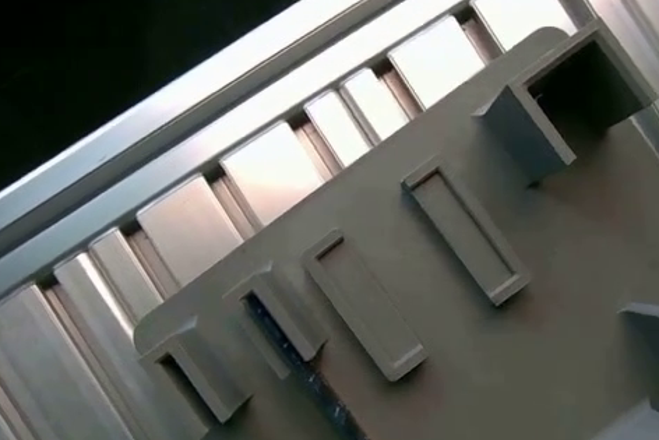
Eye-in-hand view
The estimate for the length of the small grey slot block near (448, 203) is 57 mm.
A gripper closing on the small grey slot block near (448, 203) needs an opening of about 18 mm.
